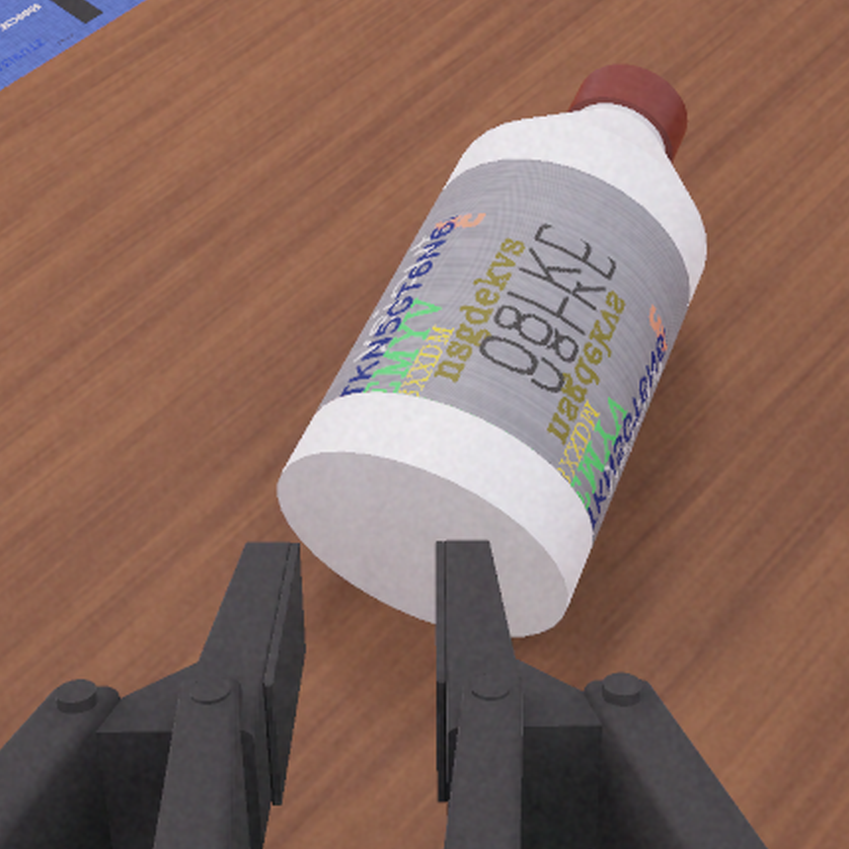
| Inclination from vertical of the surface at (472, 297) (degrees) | 81 degrees |
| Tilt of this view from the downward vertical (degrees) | 35 degrees |
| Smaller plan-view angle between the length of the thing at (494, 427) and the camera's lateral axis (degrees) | 67 degrees |
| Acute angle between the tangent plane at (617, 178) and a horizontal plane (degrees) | 21 degrees |
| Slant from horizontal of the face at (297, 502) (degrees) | 90 degrees |
